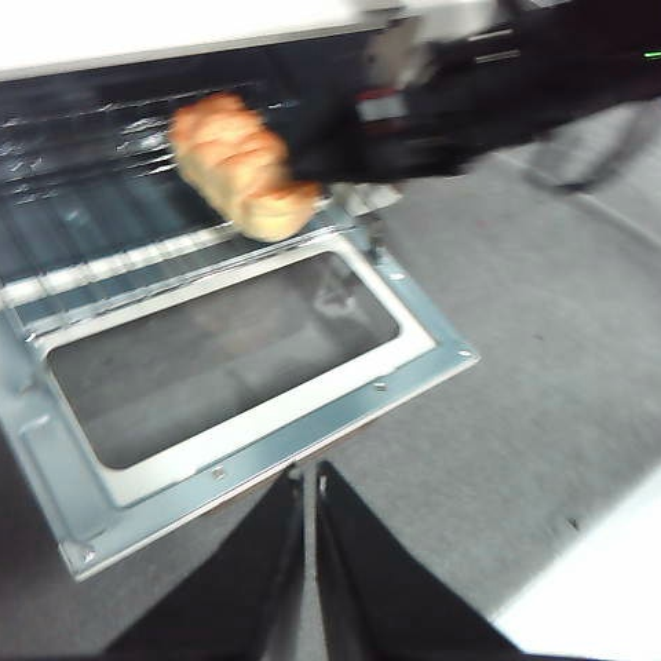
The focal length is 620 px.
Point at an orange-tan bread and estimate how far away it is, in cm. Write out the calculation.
Position in the image: (232, 159)
Endpoints: (181, 107), (301, 227)
Size in pixels = sqrt((301 - 181)^2 + (227 - 107)^2) = 170 px
True size ≈ 10.4 cm
Distance = focal length * true size / size in pixels = 620 * 10.4 / 170 = 37.9 cm
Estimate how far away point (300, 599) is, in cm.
10.8
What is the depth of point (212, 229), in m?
0.43
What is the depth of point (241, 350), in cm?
44.1
